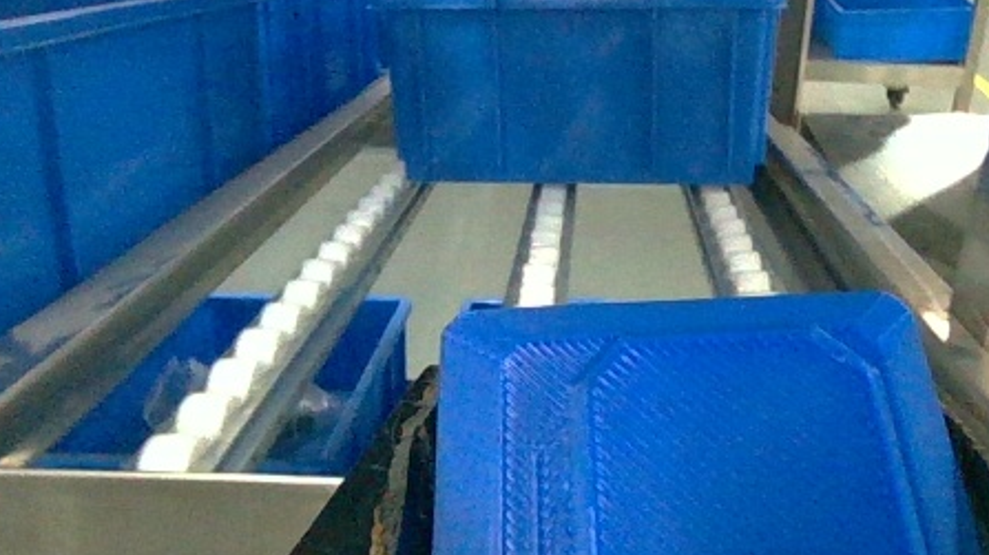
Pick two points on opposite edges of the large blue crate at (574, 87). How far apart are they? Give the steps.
Physical size ≈ 32.2 cm
Edges: (395, 88), (767, 86)
Size in the image = √((767 − 395)² + (88 − 86)²) = 372 px
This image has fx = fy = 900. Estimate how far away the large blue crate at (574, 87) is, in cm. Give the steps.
Distance from the camera = focal length × physical size ÷ size in the image = 900 × 32.2 ÷ 372 = 77.9 cm
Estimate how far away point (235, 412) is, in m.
0.449
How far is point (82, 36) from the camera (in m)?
0.514
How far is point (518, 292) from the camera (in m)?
0.583
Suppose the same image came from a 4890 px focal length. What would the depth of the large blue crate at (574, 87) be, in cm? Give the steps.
Distance from the camera = focal length × physical size ÷ size in the image = 4890 × 32.2 ÷ 372 = 423.3 cm
